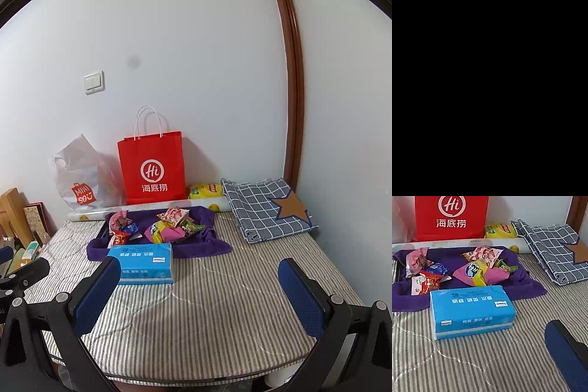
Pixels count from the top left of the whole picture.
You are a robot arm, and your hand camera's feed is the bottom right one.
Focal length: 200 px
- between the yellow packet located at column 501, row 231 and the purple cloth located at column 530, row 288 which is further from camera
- Looks like the yellow packet.
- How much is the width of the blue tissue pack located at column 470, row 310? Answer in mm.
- My estimate is 94 mm.
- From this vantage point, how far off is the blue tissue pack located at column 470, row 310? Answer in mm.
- About 350 mm.
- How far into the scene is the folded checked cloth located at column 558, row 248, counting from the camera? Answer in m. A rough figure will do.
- I'd say 0.66 m.
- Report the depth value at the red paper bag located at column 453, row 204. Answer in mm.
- Roughly 585 mm.
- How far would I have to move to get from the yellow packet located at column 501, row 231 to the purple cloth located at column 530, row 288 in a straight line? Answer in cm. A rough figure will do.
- That's roughly 31 cm.
